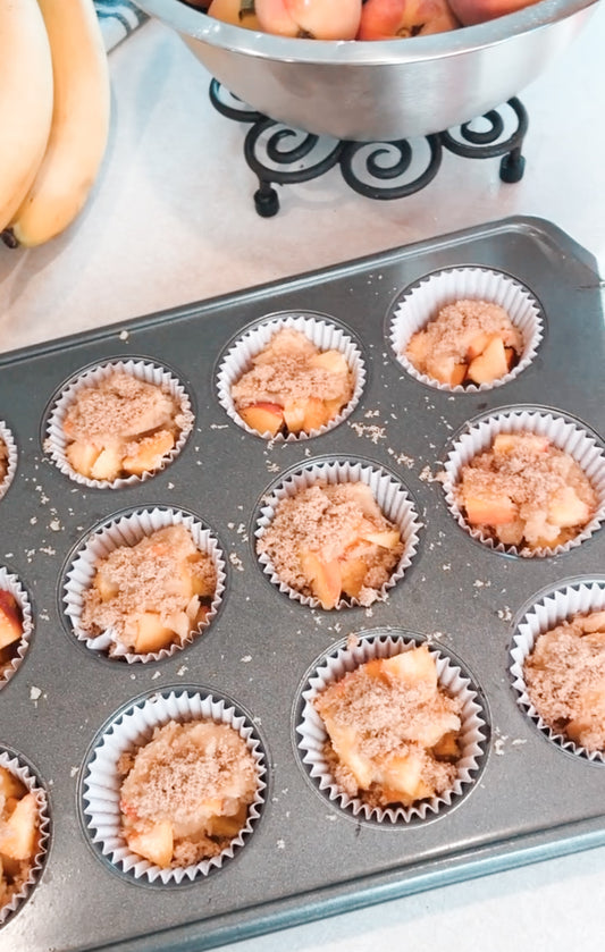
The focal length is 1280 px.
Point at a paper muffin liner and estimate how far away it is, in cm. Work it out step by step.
Pixel: (446, 681)
Edge pixels: (314, 667), (473, 783)
Span in the image = √((473 - 314)² + (783 - 667)²) = 197 px
Actual span ≈ 7.3 cm
Depth = focal length × actual span / span in the image = 1280 × 7.3 / 197 = 47.4 cm
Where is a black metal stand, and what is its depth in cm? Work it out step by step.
Pixel: (369, 157)
Edge pixels: (244, 154), (521, 148)
Span in the image = √((521 - 244)² + (154 - 148)²) = 277 px
Actual span ≈ 13.0 cm
Depth = focal length × actual span / span in the image = 1280 × 13.0 / 277 = 60.1 cm
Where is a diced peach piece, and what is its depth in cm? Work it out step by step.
Pixel: (350, 750)
Edge pixels: (326, 713), (369, 785)
Span in the image = √((369 - 326)² + (785 - 713)²) = 84 px
Actual span ≈ 3.1 cm
Depth = focal length × actual span / span in the image = 1280 × 3.1 / 84 = 47.2 cm
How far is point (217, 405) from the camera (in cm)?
54.6
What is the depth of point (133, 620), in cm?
49.7
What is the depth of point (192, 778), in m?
0.464
